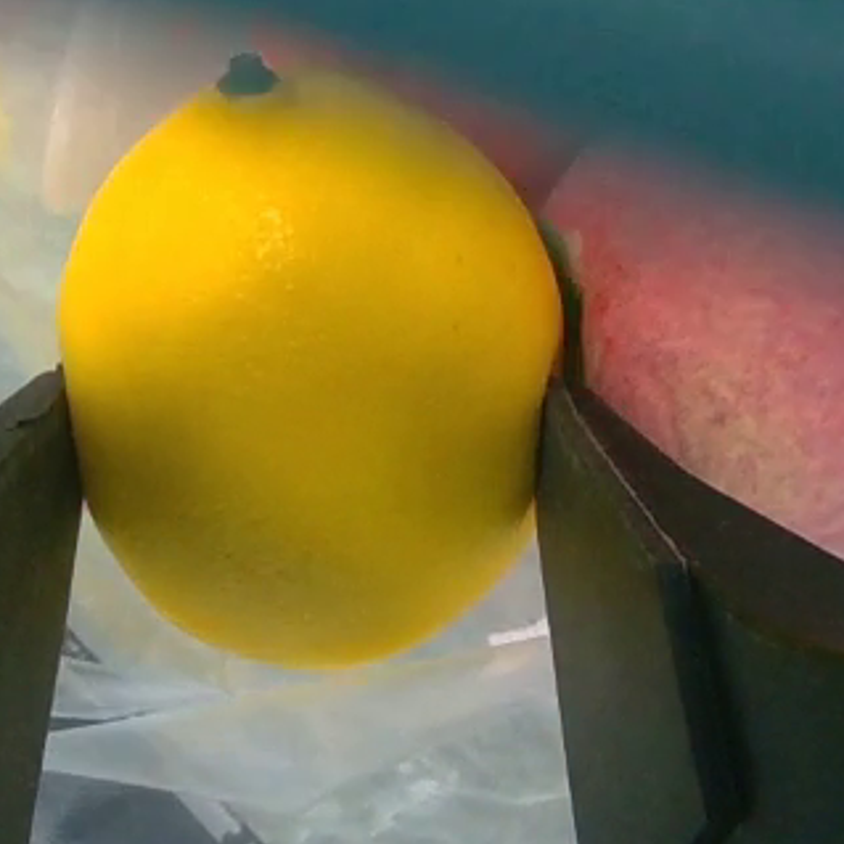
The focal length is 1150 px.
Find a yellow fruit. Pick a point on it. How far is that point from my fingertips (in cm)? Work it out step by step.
Where the fingertips would meet: pixel (322, 401), depth ~ 14.9 cm
Yellow fruit: pixel (310, 316), depth ~ 12.3 cm
Ahead = object depth - fingertip depth = 12.3 - 14.9 = -2.6 cm
Right of the fingertips ~ 0.0 cm
Down from the fingertips ~ -1.2 cm
Straight-line distance = sqrt(ahead**2 + right**2 + down**2) = sqrt((-2.6)**2 + 0.0**2 + (-1.2)**2) = 2.9 cm
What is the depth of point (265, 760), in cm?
33.4
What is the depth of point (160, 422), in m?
0.13
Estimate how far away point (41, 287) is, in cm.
32.2
